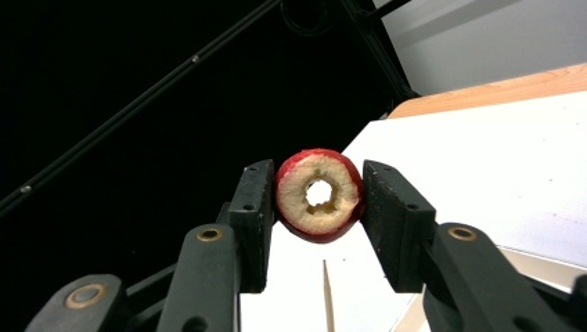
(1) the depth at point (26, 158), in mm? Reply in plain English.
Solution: Somewhere near 895 millimetres.
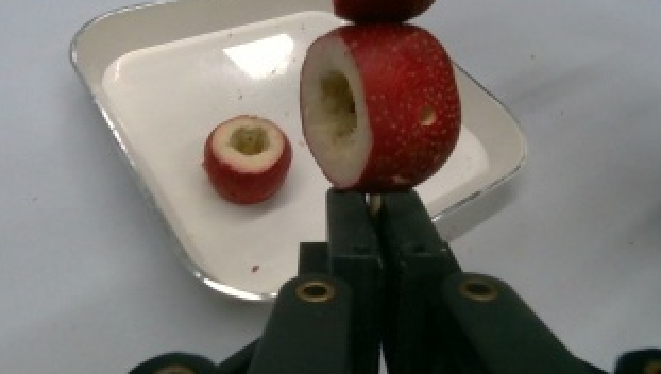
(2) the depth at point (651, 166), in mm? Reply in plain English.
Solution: Somewhere near 230 millimetres.
